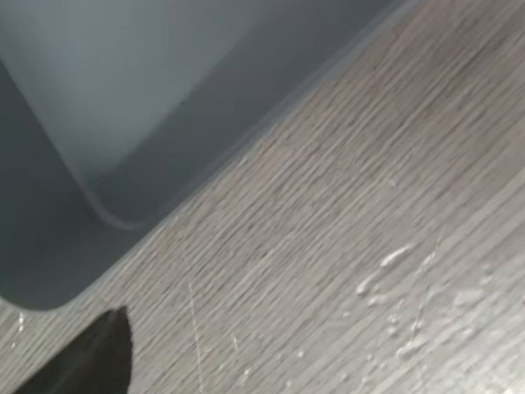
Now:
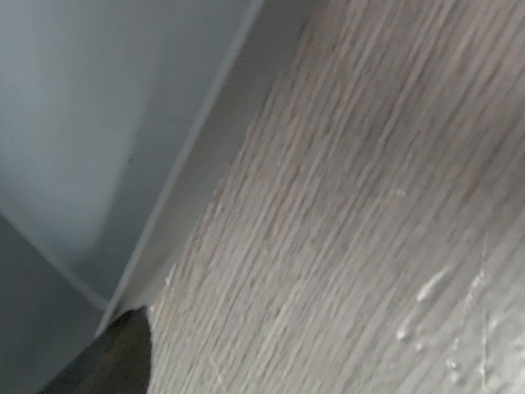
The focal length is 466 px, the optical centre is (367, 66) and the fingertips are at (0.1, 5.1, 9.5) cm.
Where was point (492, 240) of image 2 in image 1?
[446, 231]
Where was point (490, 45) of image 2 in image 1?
[484, 97]
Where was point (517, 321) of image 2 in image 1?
[448, 295]
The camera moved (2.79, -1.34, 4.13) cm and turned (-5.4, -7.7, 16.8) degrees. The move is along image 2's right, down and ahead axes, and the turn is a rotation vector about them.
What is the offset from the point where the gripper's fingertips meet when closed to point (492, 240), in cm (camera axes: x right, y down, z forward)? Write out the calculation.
Same point in image 1: (446, 231)
Lens distortion: small
Corrected for the turn = (446, 231) rotated by (5.4, 7.7, -16.8) degrees = (548, 150)
Shift in y = 150 - 240 = -90 px
Pixels from centre = 150 - 66 = 84 px
Depth = (focal length * move down - pixels from centre * move ahead) / shift = (466 * (-1.34) - 84 * 4.13) / (-90) = (-624.44 - 346.92) / (-90) = -971.36 / (-90) = 10.8 cm
Right of the camera ~ 2.9 cm
Down from the camera ~ 3.8 cm
Offset = (right, down, depth) - fingertips = (2.9, 3.8, 10.8) - (0.1, 5.1, 9.5) = (2.8, -1.3, 1.3) cm
Would the fingertips close on that exact spot? no
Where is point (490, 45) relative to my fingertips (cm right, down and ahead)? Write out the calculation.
Same point in image 1: (484, 97)
Lens distortion: small
Corrected for the turn = (484, 97) rotated by (5.4, 7.7, -16.8) degrees = (550, 8)
Shift in x = 550 - 490 = 60 px
Pixels from centre = 550 - 367 = 183 px
Depth = (focal length * move right - pixels from centre * move ahead) / shift = (466 * 2.79 - 183 * 4.13) / 60 = (1300.14 - 755.79) / 60 = 544.35 / 60 = 9.1 cm
Right of the camera = (x - centre x) * depth / focal length = (490 - 367) * 9.1 / 466 = 2.4 cm
Down from the camera = (y - centre y) * depth / focal length = (45 - 66) * 9.1 / 466 = -0.4 cm
Offset = (right, down, depth) - fingertips = (2.4, -0.4, 9.1) - (0.1, 5.1, 9.5) = (2.3, -5.5, -0.4) cm
Would the fingertips close on that exact spot? no
